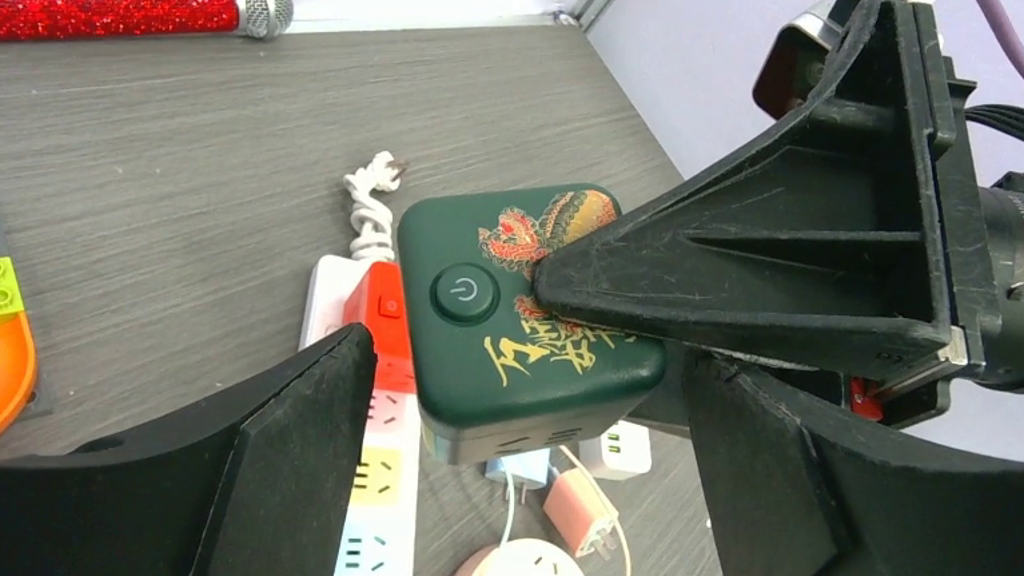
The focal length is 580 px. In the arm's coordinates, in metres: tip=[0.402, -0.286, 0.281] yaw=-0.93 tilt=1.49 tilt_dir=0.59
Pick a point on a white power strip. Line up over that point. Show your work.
White power strip: at (378, 535)
Going straight down, the gripper lands at: (529, 350)
Gap right in the picture ≈ 0.037 m (as if seen from straight overhead; perspective puts the point's pixel left of the landing spot)
Gap up in the picture ≈ -0.003 m
Picture right, in the arm's axes = (cos(yaw), sin(yaw)) = (cos(-0.93), sin(-0.93)) = (0.598, -0.802)
Picture up, in the arm's axes = (-sin(yaw), cos(yaw)) = (0.802, 0.598)
Move = gap right · picture right + gap up · picture up = 0.037 · (0.598, -0.802) + (-0.003) · (0.802, 0.598) = (0.020, -0.031) m
Target = tip + move = (0.402, -0.286) + (0.020, -0.031) = (0.422, -0.317) m
Length of the move = √(0.020² + (-0.031)²) = 0.037 m
Lined up before moving (within 0.02 m)? 0.037 ≥ 0.02, so no
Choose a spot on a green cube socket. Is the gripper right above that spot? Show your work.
Green cube socket: at (532, 378)
Going straight down, the gripper lands at: (529, 350)
Gap right in the picture ≈ -0.011 m
Gap up in the picture ≈ -0.018 m
Picture right, in the arm's axes = (cos(yaw), sin(yaw)) = (cos(-0.93), sin(-0.93)) = (0.598, -0.802)
Picture up, in the arm's axes = (-sin(yaw), cos(yaw)) = (0.802, 0.598)
Move = gap right · picture right + gap up · picture up = -0.011 · (0.598, -0.802) + (-0.018) · (0.802, 0.598) = (-0.021, -0.002) m
Target = tip + move = (0.402, -0.286) + (-0.021, -0.002) = (0.381, -0.288) m
Length of the move = √((-0.021)² + (-0.002)²) = 0.021 m
Lined up (within 0.02 m)? 0.021 ≥ 0.02, so no
